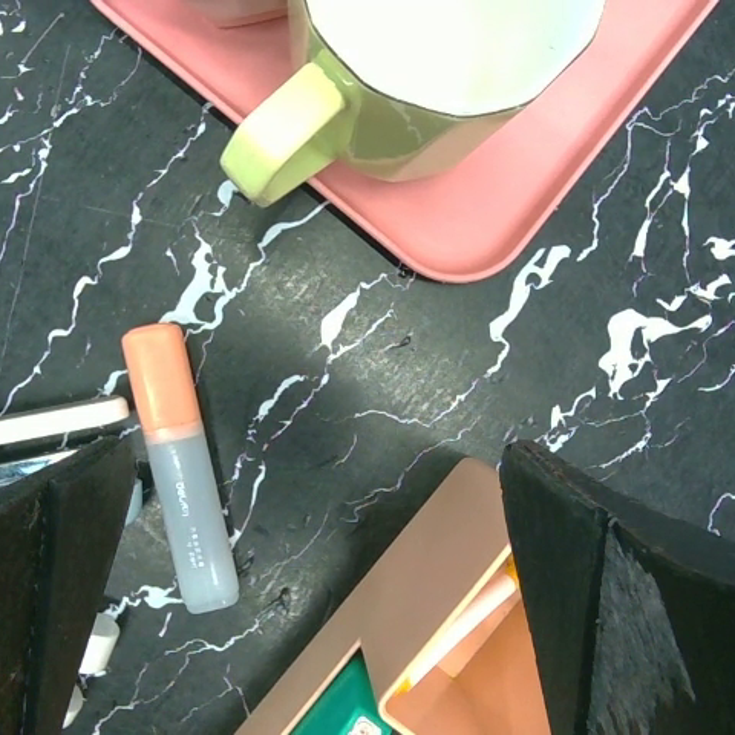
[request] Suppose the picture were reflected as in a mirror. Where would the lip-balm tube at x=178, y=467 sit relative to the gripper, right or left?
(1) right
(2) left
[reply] (1) right
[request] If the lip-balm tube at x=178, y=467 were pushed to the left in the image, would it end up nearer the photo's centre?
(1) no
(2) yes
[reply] (1) no
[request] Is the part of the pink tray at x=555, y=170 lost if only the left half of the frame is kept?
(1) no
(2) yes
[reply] (2) yes
